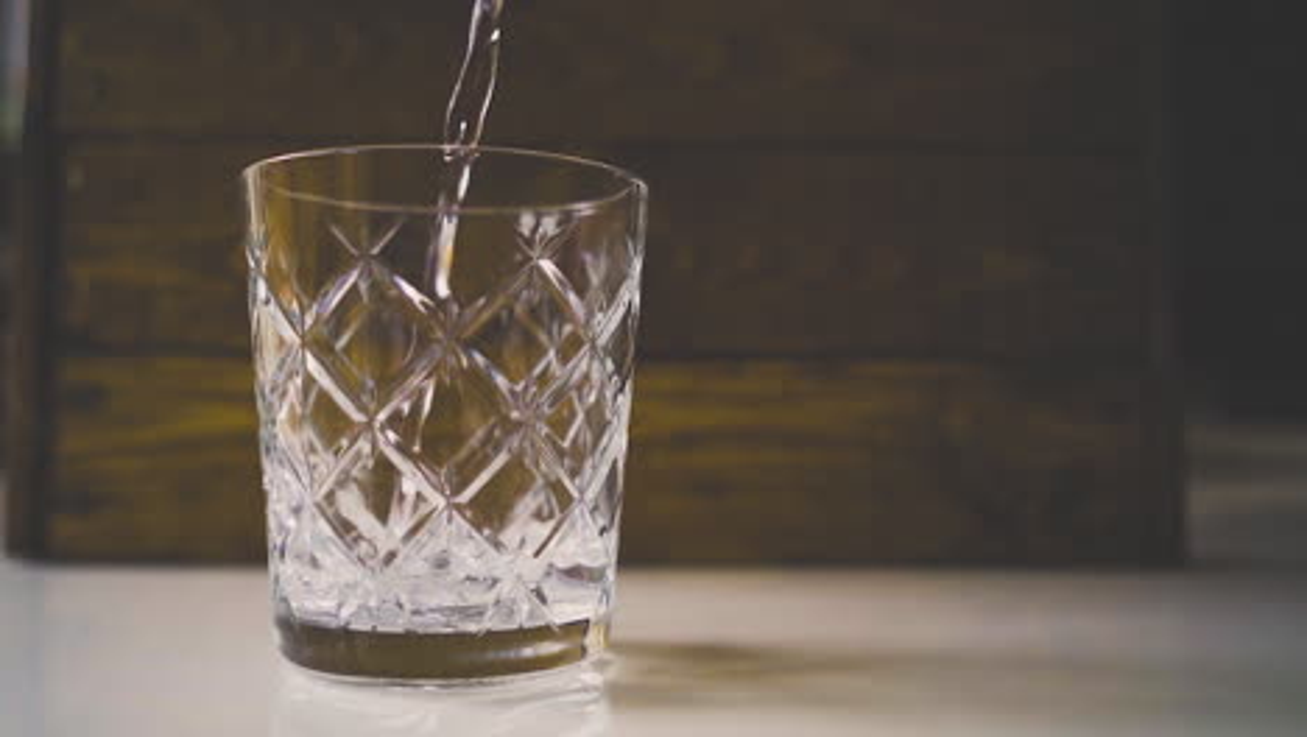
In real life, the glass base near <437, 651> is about 65 millimetres long.
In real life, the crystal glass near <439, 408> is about 109 millimetres long.
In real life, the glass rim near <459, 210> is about 86 millimetres long.
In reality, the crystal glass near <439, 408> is 76 millimetres wide.
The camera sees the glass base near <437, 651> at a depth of 559 millimetres.
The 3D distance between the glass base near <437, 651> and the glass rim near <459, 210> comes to 89 millimetres.
